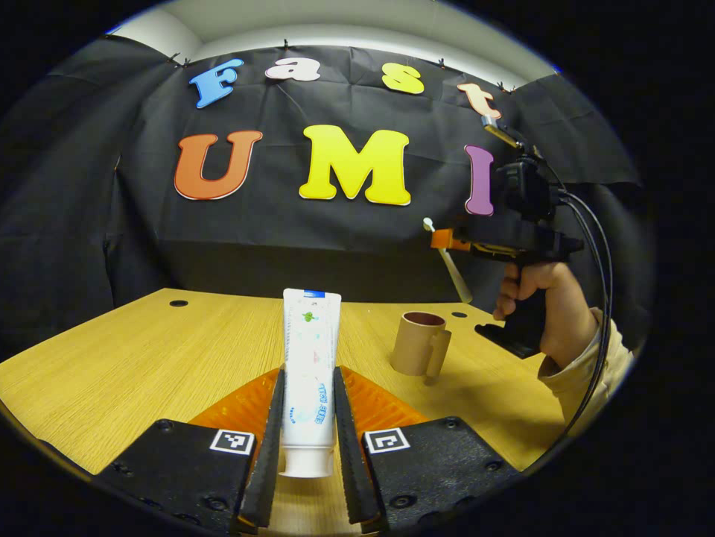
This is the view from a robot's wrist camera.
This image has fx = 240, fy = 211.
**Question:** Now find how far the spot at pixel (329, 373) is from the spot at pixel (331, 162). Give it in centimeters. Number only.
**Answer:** 67.5

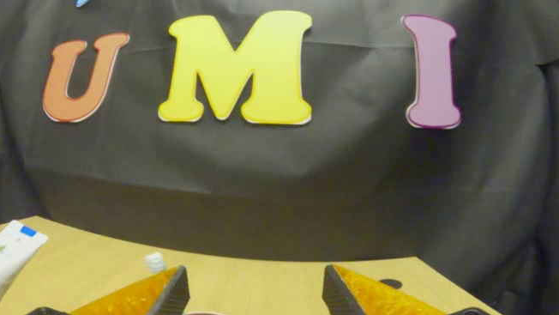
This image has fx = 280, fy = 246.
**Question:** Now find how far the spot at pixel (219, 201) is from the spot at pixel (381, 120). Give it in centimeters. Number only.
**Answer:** 40.9

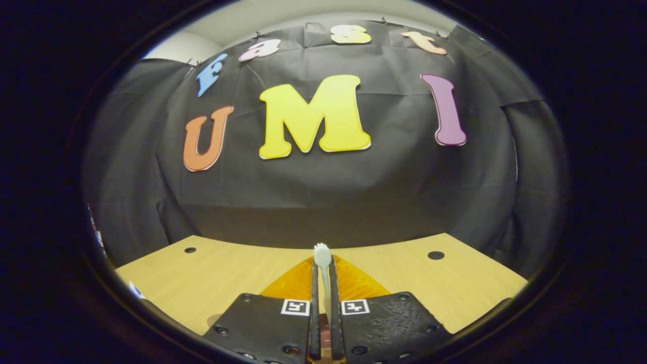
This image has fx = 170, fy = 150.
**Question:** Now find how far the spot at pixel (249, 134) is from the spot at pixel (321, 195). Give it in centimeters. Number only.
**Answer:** 34.0

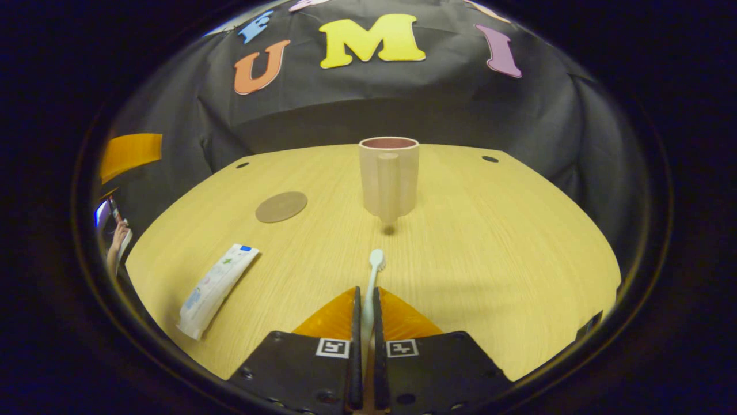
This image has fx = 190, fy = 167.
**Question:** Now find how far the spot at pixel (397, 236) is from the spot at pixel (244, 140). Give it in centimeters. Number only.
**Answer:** 72.9

